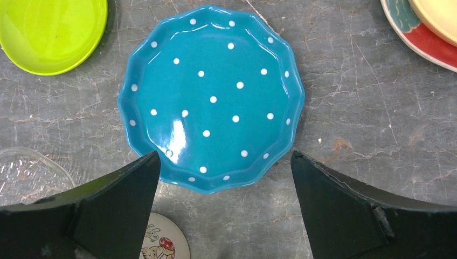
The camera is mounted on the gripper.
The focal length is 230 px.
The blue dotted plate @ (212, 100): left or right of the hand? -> left
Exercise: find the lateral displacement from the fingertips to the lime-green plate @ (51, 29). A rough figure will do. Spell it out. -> left by twenty-two centimetres
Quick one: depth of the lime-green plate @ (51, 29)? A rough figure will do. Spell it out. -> twenty-nine centimetres
